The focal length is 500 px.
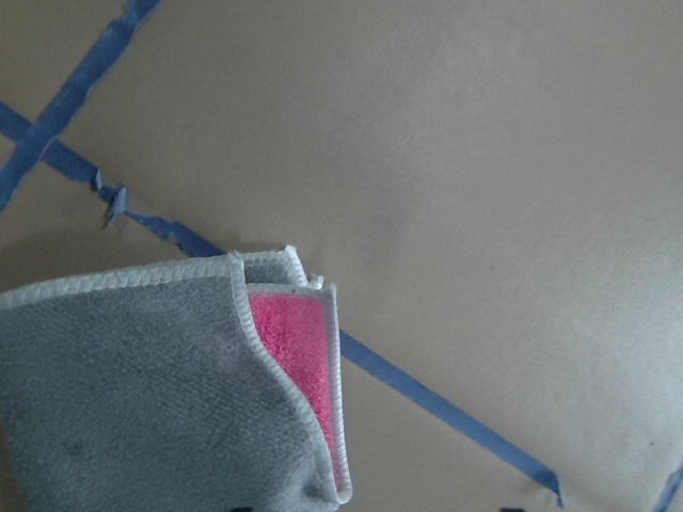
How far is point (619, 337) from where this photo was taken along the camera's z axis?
0.29 m

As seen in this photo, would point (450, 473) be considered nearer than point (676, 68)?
Yes

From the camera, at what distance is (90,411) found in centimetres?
19.7

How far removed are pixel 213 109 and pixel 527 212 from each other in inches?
6.69

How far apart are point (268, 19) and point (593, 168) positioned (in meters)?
0.19

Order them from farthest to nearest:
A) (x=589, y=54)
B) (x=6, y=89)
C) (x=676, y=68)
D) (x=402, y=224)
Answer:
1. (x=676, y=68)
2. (x=589, y=54)
3. (x=402, y=224)
4. (x=6, y=89)

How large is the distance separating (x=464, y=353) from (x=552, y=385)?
6.2cm

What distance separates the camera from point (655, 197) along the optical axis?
29.6 cm

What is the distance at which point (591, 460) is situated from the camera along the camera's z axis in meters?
0.29

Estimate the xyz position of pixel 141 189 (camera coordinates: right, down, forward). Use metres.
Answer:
(-0.084, -0.029, 0.209)

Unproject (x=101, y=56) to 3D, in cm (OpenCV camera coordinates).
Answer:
(-9.8, -8.3, 20.1)

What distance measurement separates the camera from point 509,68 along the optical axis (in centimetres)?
26.0

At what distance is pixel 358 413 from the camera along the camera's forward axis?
24.6 cm

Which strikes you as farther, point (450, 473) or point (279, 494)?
point (450, 473)

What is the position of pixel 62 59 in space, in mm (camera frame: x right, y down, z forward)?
(-111, -80, 197)

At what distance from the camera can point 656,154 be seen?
0.967 ft

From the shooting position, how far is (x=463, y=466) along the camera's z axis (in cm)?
26.7

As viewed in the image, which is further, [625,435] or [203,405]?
[625,435]

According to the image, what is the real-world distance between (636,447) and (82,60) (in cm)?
36.3

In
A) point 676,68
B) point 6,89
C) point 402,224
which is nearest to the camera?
point 6,89

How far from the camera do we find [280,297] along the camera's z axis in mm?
215

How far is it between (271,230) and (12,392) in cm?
12.1

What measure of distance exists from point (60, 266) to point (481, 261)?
19.8cm
